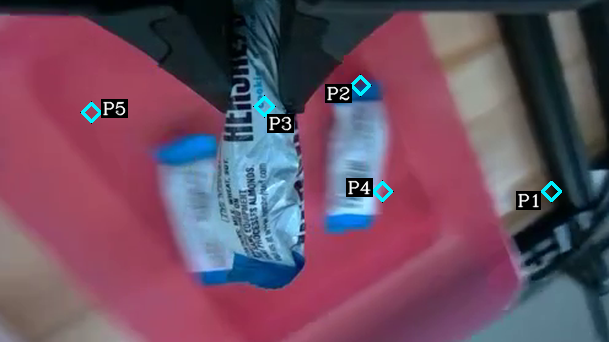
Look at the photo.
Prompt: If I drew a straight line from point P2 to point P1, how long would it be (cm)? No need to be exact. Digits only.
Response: 18

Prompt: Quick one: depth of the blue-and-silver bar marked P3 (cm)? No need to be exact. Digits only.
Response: 9

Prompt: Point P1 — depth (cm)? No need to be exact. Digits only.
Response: 30

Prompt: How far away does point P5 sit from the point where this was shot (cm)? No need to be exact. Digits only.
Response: 21

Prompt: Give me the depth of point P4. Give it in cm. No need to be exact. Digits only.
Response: 26

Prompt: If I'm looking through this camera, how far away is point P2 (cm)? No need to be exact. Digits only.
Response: 24

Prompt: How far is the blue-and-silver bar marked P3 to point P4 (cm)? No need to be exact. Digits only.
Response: 18

